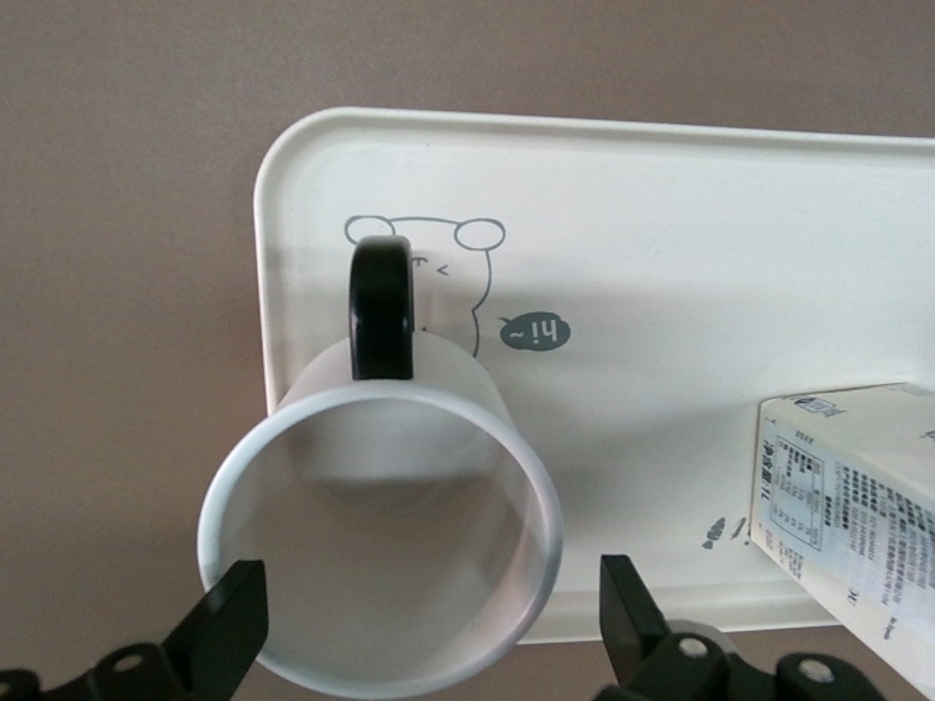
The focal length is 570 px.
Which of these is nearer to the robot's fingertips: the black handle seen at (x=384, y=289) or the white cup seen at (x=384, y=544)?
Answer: The white cup
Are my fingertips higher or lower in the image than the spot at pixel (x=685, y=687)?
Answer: Higher
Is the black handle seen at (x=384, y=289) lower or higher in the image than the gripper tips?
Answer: Higher
